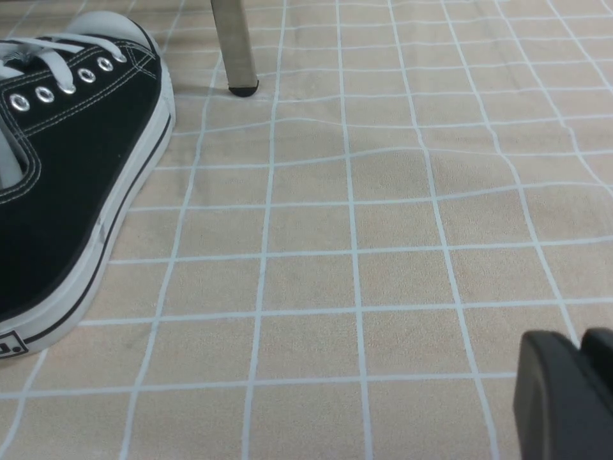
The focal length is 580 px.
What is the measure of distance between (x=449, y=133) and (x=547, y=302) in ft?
0.48

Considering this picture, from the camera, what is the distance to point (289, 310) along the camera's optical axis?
0.28 metres

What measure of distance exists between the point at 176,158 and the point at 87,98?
6.3 centimetres

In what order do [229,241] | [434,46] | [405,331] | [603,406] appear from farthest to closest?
[434,46] → [229,241] → [405,331] → [603,406]

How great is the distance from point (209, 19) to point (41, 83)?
0.762ft

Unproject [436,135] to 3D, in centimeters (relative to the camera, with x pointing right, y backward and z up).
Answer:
(8.5, -37.5, 6.1)

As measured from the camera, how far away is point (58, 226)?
26.7 cm

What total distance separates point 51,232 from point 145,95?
0.13m

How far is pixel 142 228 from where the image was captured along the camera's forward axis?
32.9 centimetres

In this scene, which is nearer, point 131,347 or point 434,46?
point 131,347

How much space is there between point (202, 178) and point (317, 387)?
163 millimetres

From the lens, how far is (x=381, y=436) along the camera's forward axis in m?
0.23

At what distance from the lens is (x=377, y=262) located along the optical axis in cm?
29.7

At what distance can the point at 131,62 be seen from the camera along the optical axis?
37.5 cm

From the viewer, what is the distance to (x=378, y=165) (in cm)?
35.5

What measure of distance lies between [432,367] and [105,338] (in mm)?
151

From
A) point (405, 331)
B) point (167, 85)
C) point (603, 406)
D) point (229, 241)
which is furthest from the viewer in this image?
point (167, 85)

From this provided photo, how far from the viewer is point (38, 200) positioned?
262 mm

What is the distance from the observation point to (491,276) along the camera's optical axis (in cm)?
28.5

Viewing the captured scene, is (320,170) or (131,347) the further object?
(320,170)

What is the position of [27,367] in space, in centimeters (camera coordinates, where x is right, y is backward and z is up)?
(-12.5, -26.7, -6.2)

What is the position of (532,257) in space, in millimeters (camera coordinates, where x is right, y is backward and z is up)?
(116, -292, -14)

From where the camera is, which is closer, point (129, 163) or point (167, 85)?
point (129, 163)
